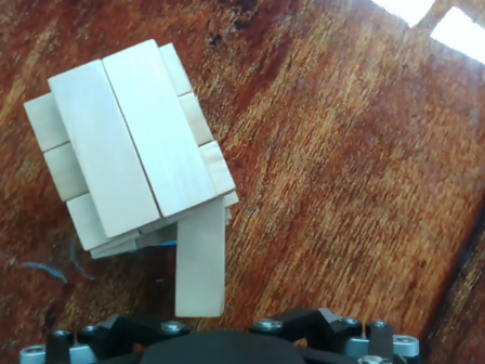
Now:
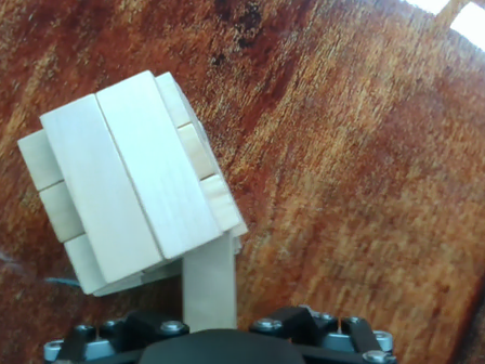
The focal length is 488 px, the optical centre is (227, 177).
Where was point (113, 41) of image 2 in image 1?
[113, 18]
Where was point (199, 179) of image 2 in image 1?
[198, 145]
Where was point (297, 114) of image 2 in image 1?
[289, 94]
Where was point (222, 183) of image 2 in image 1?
[218, 150]
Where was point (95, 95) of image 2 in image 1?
[101, 61]
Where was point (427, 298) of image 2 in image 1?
[404, 272]
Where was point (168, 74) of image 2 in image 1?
[171, 45]
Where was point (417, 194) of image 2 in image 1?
[399, 174]
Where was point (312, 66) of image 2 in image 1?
[304, 49]
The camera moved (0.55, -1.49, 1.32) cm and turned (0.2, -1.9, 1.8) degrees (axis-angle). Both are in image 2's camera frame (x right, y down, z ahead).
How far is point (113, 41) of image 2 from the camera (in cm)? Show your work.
Same point in image 1: (113, 18)
Lens distortion: small
Corrected for the turn = (113, 18) rotated by (-0.2, 1.9, -1.8) degrees = (125, 24)
Disparity in y = 24 - 41 = -17 px
Pixels from centre = 24 - 177 = -153 px
Depth = (focal length · move down - pixels from centre · move ahead) / disparity = (488 · (-1.49) - (-153) · 1.32) / (-17) = (-727.12 - (-201.96)) / (-17) = -525.16 / (-17) = 30.9 cm
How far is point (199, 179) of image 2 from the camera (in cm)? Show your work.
Same point in image 1: (198, 145)
Lens distortion: small
Corrected for the turn = (198, 145) rotated by (-0.2, 1.9, -1.8) degrees = (213, 147)
Disparity in y = 147 - 179 = -32 px
Pixels from centre = 147 - 177 = -30 px
Depth = (focal length · move down - pixels from centre · move ahead) / disparity = (488 · (-1.49) - (-30) · 1.32) / (-32) = (-727.12 - (-39.6)) / (-32) = -687.52 / (-32) = 21.5 cm
